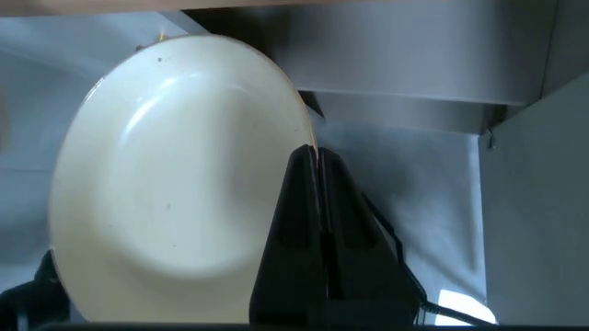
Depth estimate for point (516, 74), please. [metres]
Around 0.45 metres

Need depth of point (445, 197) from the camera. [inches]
Around 34 inches

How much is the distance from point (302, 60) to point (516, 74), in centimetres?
Around 35 centimetres

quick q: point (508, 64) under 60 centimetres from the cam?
Yes

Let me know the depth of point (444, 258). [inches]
Around 33 inches

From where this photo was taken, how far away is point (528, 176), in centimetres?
Around 44 centimetres

